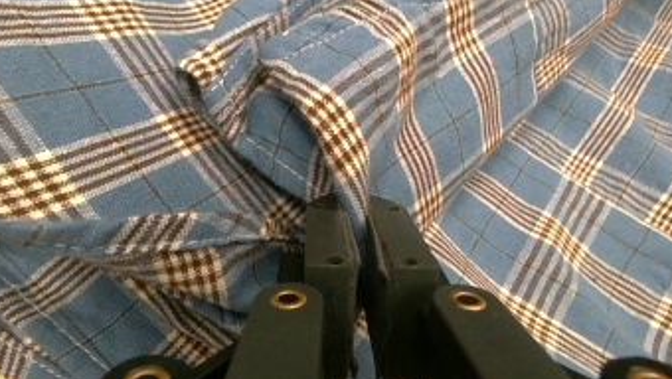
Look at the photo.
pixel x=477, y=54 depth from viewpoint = 17.6 centimetres
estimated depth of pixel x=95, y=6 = 14.3 centimetres
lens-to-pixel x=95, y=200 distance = 10.5 centimetres
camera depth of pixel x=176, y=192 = 11.5 centimetres
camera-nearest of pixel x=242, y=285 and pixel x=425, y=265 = pixel x=425, y=265
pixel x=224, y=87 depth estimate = 12.5 centimetres
